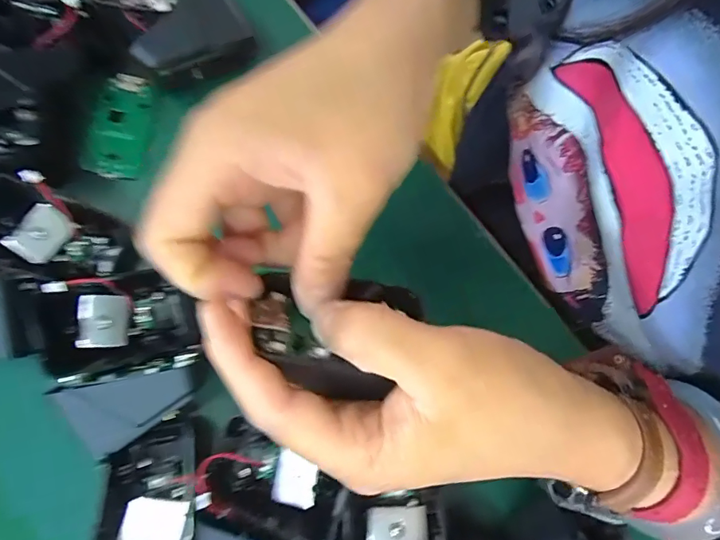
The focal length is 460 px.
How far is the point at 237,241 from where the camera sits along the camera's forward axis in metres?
0.17

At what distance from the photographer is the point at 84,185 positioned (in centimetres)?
27.0

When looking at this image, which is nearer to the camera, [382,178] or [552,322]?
[382,178]

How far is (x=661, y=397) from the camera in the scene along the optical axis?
7.33 inches

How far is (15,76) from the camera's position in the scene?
0.24 meters

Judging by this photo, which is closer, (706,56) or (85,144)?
(706,56)

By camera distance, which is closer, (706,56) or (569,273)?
(706,56)

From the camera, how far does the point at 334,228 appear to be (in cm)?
15.6

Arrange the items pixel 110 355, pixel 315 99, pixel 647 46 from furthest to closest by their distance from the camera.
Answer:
pixel 110 355, pixel 647 46, pixel 315 99

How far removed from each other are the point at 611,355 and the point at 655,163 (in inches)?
3.35

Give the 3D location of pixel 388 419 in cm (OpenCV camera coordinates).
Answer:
(0.9, 5.0, 15.2)

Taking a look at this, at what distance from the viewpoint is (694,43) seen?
6.26 inches

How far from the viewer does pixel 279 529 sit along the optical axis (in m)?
0.21

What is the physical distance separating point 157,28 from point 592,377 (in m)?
0.28

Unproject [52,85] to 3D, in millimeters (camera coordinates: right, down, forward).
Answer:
(-170, -102, 253)

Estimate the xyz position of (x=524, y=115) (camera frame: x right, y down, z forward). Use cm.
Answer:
(9.2, -8.6, 25.6)

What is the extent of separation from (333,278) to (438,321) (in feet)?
0.42

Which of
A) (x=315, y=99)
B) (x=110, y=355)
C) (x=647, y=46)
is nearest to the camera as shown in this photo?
(x=315, y=99)

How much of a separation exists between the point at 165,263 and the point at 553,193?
20.6 centimetres

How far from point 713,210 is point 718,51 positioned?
0.176 feet

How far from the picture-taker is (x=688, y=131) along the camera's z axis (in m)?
0.17

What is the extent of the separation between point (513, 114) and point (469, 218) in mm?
69

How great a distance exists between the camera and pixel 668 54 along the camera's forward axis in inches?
6.57
